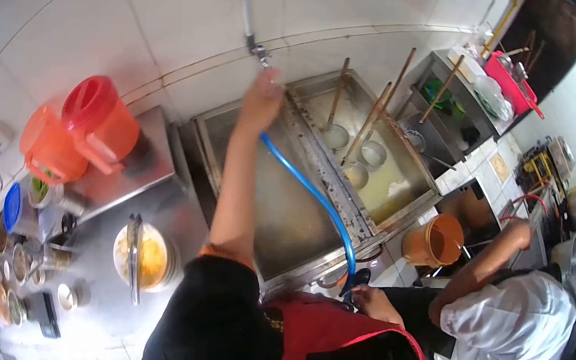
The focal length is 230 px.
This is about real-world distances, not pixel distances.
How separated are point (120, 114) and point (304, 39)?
596mm

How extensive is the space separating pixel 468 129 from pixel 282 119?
1280mm

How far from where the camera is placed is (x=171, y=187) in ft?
1.93

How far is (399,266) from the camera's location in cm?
134.5

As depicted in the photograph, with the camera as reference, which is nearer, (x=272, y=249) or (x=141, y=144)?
(x=141, y=144)

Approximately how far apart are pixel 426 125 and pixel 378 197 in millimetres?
580

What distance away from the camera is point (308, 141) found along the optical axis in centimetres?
69.3

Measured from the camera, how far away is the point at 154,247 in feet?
1.52

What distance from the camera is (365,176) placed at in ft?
2.37

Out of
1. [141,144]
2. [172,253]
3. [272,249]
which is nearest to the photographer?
[172,253]

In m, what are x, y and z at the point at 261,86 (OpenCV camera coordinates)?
(-0.043, -0.154, 0.356)

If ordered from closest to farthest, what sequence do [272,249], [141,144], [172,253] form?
[172,253] < [141,144] < [272,249]

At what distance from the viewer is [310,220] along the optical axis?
2.198 feet

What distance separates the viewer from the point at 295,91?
0.75m

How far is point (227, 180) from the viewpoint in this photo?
35.6cm

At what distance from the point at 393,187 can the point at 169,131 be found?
77.0cm

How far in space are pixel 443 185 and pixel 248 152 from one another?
6.111 feet

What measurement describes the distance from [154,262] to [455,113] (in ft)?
5.47

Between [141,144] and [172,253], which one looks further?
[141,144]

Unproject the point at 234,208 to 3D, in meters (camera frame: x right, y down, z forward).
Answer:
(-0.082, 0.045, 0.347)

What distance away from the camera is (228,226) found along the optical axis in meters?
0.34

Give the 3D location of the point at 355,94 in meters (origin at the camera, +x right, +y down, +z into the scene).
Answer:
(0.268, -0.334, 0.839)
